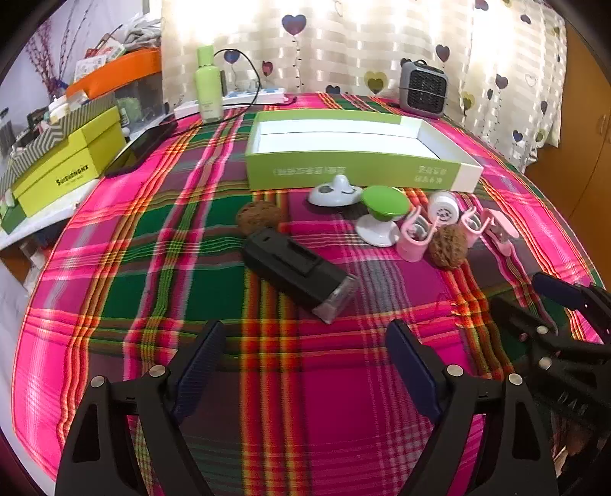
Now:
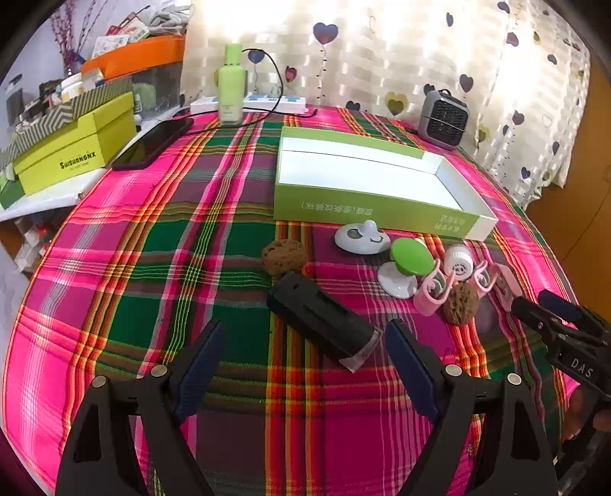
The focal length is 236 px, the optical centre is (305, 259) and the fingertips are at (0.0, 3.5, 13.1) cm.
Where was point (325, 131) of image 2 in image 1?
[301, 111]
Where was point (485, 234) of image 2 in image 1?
[473, 185]
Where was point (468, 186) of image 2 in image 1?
[449, 141]
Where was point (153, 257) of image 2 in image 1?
[142, 240]
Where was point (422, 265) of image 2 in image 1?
[396, 206]
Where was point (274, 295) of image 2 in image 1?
[246, 251]
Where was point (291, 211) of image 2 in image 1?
[265, 180]
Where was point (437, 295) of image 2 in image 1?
[420, 238]
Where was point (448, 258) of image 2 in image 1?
[431, 204]
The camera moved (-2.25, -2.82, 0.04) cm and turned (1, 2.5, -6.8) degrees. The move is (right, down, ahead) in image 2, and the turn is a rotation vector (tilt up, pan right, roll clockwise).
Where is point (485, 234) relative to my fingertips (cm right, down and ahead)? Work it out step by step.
Same point in image 1: (473, 185)
Lens distortion: too large to triangulate
Estimated depth ≈ 21.1 cm
Right of the camera ≈ 20.8 cm
Down from the camera ≈ -2.8 cm
From the fingertips = (right, down, depth) - fingertips = (20.8, -2.8, 21.1) - (0.0, 3.5, 13.1) = (20.8, -6.3, 8.0) cm
If I closed now, would that point be between the fingertips? no
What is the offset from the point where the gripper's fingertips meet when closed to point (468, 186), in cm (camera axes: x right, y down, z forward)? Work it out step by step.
Same point in image 1: (449, 141)
Lens distortion: large, but it has little effect on this depth
Without the rotation = (449, 141) rotated by (-1, -2.5, 6.8) degrees = (446, 166)
Shift in x = 446 - 468 = -22 px
Pixels from centre = 446 - 305 = 141 px
Depth = (focal length × move right - pixels from centre × move ahead) / shift = (236 × (-2.25) - 141 × 0.04) / (-22) = (-531 - 5.64) / (-22) = -536.64 / (-22) = 24.4 cm
Right of the camera ≈ 21.5 cm
Down from the camera ≈ -9.6 cm
From the fingertips = (right, down, depth) - fingertips = (21.5, -9.6, 24.4) - (0.0, 3.5, 13.1) = (21.5, -13.1, 11.3) cm
If I closed now, would that point be between the fingertips? no
